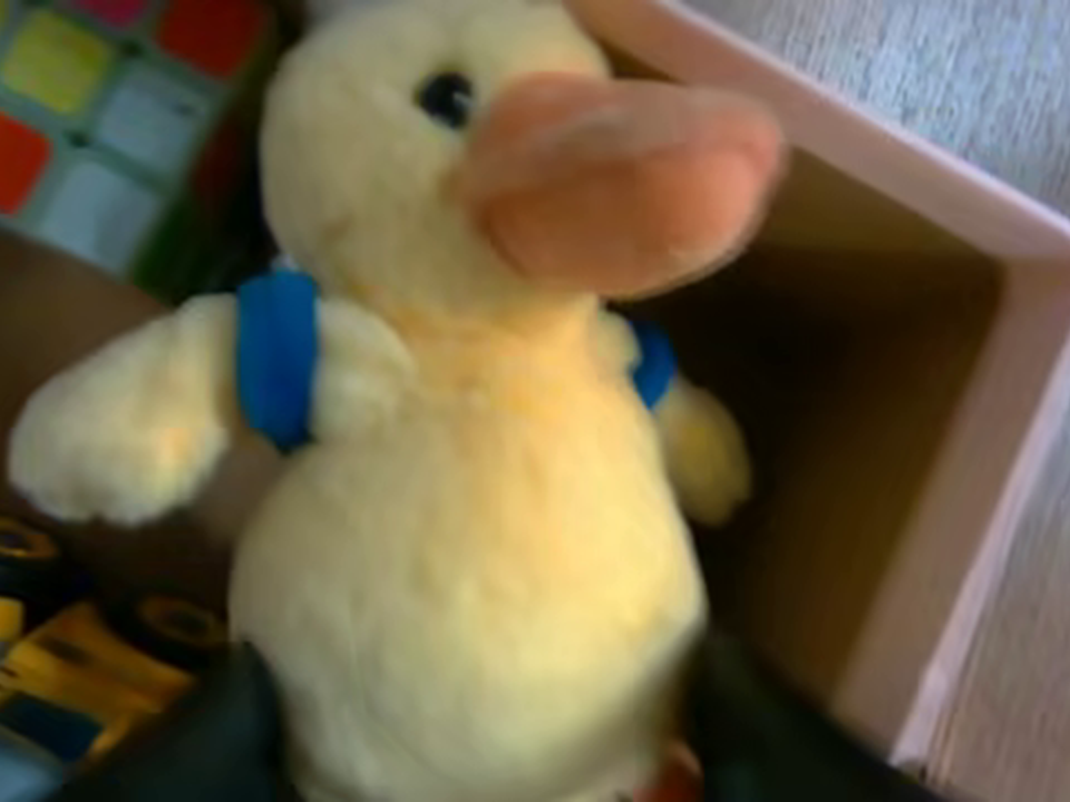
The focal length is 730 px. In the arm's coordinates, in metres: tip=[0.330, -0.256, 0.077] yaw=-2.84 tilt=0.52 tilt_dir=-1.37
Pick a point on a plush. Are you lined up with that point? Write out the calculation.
Plush: pixel (469, 609)
Where the gripper would land: (487, 658)
Error right in the picture ≈ -0.004 m
Error up in the picture ≈ 0.012 m
Picture right, in the arm's axes = (cos(yaw), sin(yaw)) = (cos(-2.84), sin(-2.84)) = (-0.955, -0.297)
Picture up, in the arm's axes = (-sin(yaw), cos(yaw)) = (0.297, -0.955)
Move = error right × picture right + error up × picture up = -0.004 × (-0.955, -0.297) + 0.012 × (0.297, -0.955) = (0.007, -0.010) m
Target = tip + move = (0.330, -0.256) + (0.007, -0.010) = (0.337, -0.266) m
Length of the move = √(0.007² + (-0.010)²) = 0.012 m
Lined up (within 0.02 m)? 0.012 < 0.02, so yes
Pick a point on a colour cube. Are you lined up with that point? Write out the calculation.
Colour cube: pixel (61, 110)
Where the gripper would land: (487, 658)
Error right in the picture ≈ -0.073 m
Error up in the picture ≈ 0.086 m
Picture right, in the arm's axes = (cos(yaw), sin(yaw)) = (cos(-2.84), sin(-2.84)) = (-0.955, -0.297)
Picture up, in the arm's axes = (-sin(yaw), cos(yaw)) = (0.297, -0.955)
Move = error right × picture right + error up × picture up = -0.073 × (-0.955, -0.297) + 0.086 × (0.297, -0.955) = (0.095, -0.060) m
Target = tip + move = (0.330, -0.256) + (0.095, -0.060) = (0.425, -0.316) m
Length of the move = √(0.095² + (-0.060)²) = 0.112 m
Lined up (within 0.02 m)? 0.112 ≥ 0.02, so no
